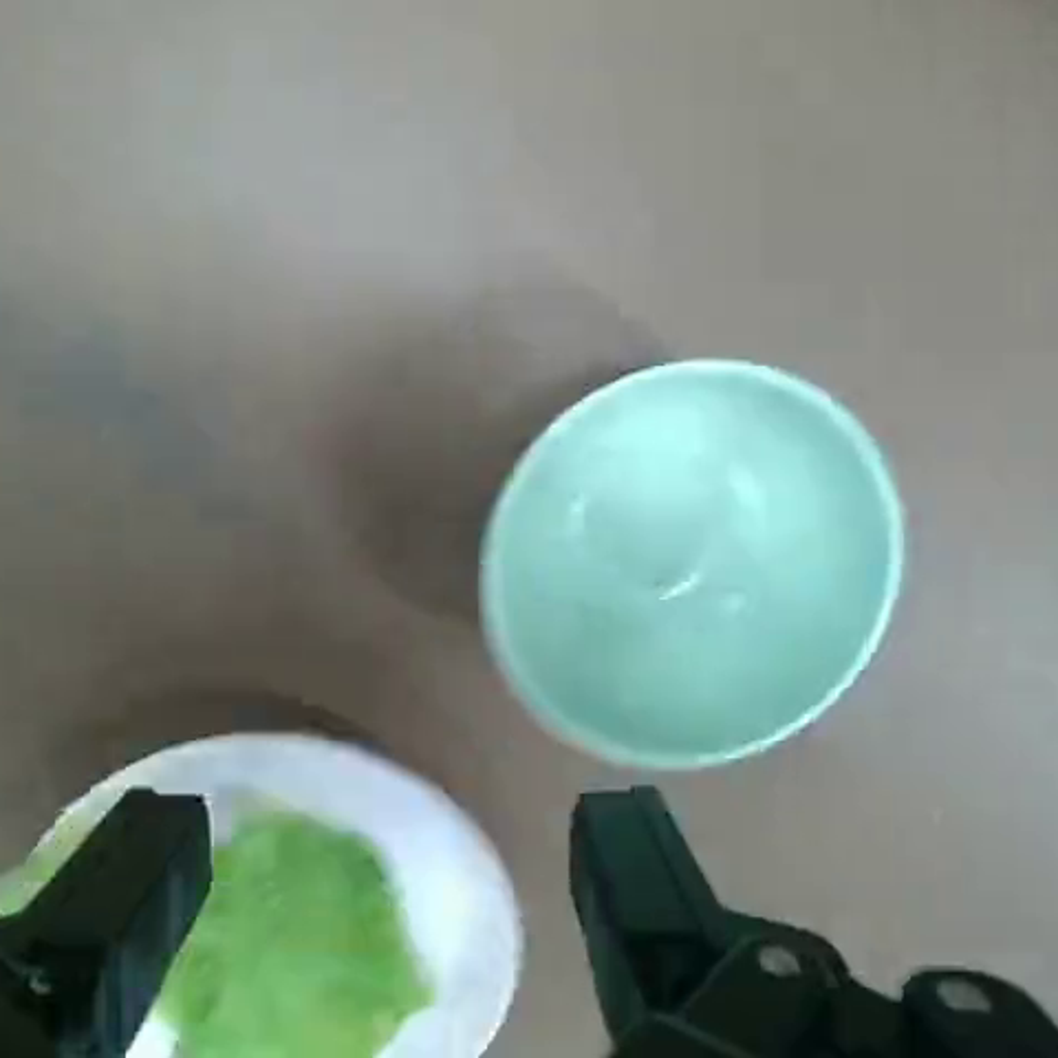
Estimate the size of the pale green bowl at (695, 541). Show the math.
Actual size ≈ 12.9 cm
Edge pixels: (483, 565), (902, 565)
Size in pixels = 902 − 483 = 419 px
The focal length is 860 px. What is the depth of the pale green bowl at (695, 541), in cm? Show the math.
Distance = focal length × actual size ÷ size in pixels = 860 × 12.9 ÷ 419 = 26.5 cm
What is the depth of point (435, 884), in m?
0.32
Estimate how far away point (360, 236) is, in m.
0.27
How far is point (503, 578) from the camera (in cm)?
26.6
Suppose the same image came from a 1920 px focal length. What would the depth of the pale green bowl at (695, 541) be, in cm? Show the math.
Distance = focal length × actual size ÷ size in pixels = 1920 × 12.9 ÷ 419 = 59.1 cm
